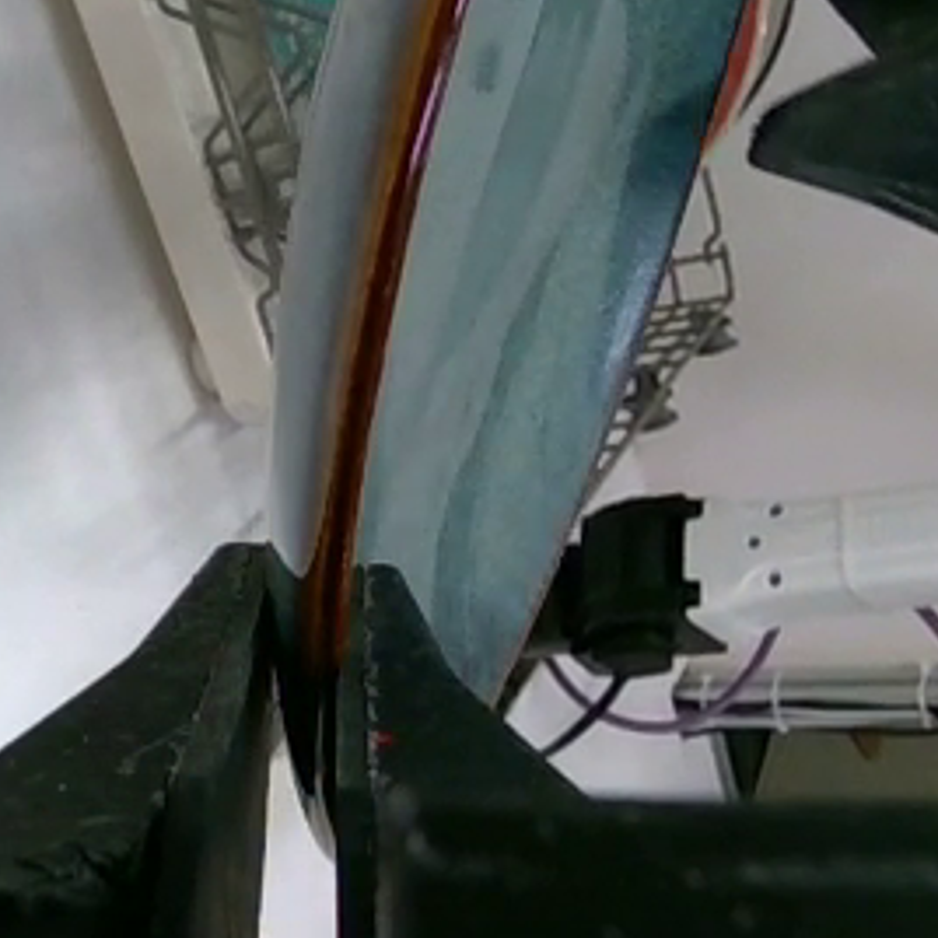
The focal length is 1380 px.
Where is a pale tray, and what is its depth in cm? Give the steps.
Location: (92, 12)
Endpoints: (106, 96), (202, 62)
Size in pixels = √((202 − 106)² + (96 − 62)²) = 102 px
Actual size ≈ 4.1 cm
Distance = focal length × actual size ÷ size in pixels = 1380 × 4.1 ÷ 102 = 55.5 cm
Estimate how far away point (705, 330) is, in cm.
82.2
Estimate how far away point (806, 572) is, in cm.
65.0
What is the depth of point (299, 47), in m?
0.58
